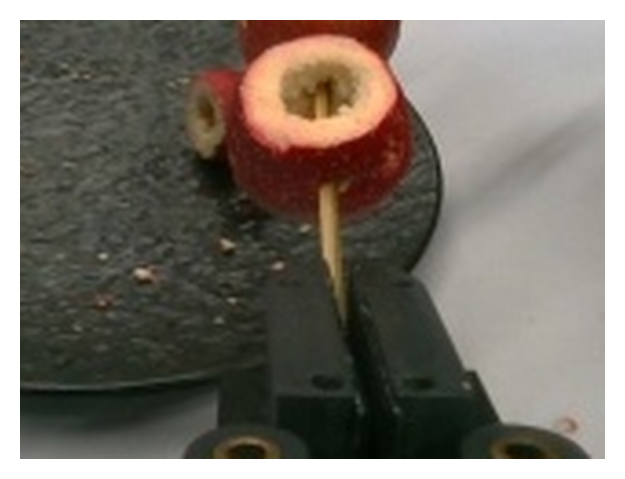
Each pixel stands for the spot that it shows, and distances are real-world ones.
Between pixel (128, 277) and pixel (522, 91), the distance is 20.8 centimetres.
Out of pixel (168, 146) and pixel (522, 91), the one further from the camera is pixel (522, 91).
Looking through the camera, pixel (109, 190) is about 25.4 centimetres away.
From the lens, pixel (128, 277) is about 22.2 centimetres away.
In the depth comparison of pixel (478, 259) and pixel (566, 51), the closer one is pixel (478, 259).
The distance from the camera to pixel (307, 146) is 10.2 centimetres.
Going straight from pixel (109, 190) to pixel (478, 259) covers 12.2 centimetres.
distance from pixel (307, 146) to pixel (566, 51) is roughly 31.9 centimetres
